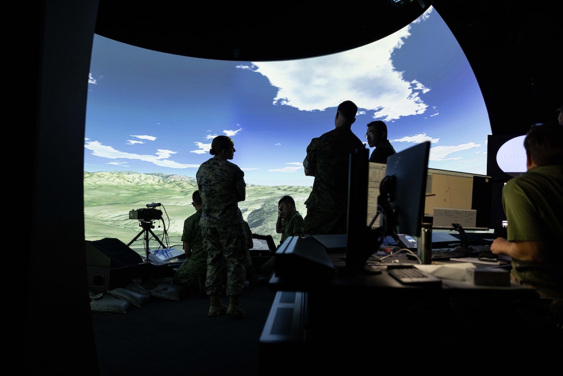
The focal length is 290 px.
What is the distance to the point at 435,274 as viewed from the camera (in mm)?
994

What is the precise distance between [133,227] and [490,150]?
4.61 metres

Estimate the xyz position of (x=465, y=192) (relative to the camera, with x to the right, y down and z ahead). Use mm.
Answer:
(1192, 32, 1866)

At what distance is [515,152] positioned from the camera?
279 cm

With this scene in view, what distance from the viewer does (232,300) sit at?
2.63 meters

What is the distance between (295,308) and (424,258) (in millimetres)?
587

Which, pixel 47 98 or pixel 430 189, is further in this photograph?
pixel 430 189

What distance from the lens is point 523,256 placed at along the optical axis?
1.06 m

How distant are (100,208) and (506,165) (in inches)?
295

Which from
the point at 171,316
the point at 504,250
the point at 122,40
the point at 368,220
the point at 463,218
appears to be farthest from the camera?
the point at 122,40

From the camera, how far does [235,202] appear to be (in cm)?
276

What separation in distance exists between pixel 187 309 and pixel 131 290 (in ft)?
2.30

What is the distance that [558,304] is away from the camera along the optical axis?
37.1 inches

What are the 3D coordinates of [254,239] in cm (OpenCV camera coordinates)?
(-41, 79, 445)

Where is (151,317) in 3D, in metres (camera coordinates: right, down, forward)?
(-1.16, 1.16, 2.58)

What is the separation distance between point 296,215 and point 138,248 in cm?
245

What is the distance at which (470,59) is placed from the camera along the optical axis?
4332mm

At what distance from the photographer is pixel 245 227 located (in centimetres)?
340

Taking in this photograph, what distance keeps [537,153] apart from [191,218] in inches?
123

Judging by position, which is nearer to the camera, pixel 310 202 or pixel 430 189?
pixel 430 189

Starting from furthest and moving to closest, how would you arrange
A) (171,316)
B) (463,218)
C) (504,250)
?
1. (171,316)
2. (463,218)
3. (504,250)

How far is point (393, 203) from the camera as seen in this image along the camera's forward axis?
1.17 meters

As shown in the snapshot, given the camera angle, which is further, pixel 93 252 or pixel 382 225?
pixel 93 252
